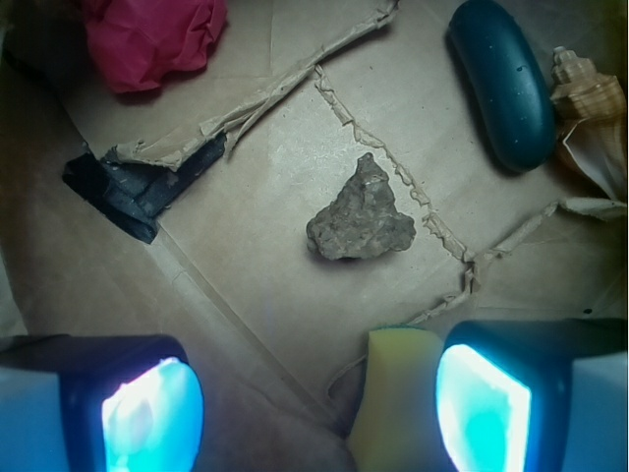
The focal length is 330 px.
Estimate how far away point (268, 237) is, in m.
0.136
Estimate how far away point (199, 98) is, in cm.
13.6
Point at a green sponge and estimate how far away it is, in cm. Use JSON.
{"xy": [398, 402], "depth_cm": 9.8}
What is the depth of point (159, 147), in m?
0.128
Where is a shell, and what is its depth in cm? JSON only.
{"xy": [588, 108], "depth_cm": 10.5}
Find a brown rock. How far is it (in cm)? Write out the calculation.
Position in the image: (361, 213)
Edge pixels: (336, 198), (401, 250)
Span in pixels = sqrt((401 - 336)^2 + (250 - 198)^2) = 83 px
Real span: about 2.8 cm
Distance from the camera = focal length * real span / span in pixels = 330 * 2.8 / 83 = 11.1 cm
